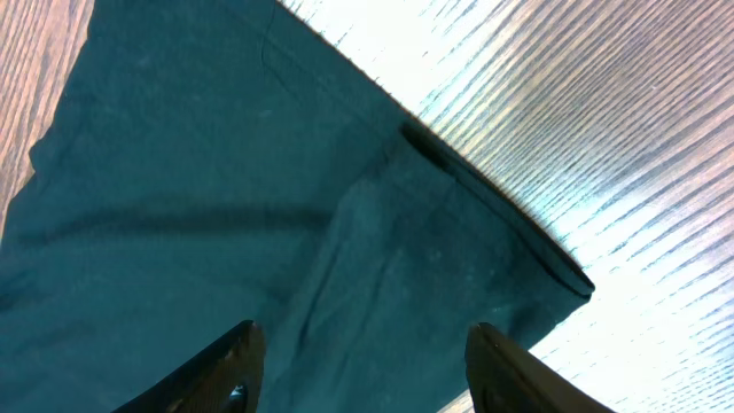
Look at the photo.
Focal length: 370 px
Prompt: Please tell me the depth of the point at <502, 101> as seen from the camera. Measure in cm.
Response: ~17.7 centimetres

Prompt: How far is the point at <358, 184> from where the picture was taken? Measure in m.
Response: ~0.207 metres

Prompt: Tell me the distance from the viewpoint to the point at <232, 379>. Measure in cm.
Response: ~7.5 centimetres

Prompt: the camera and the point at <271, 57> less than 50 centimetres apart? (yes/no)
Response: Yes

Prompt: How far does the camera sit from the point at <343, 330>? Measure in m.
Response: ~0.245 metres

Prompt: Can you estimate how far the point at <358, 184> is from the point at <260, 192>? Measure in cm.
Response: ~6.1 centimetres

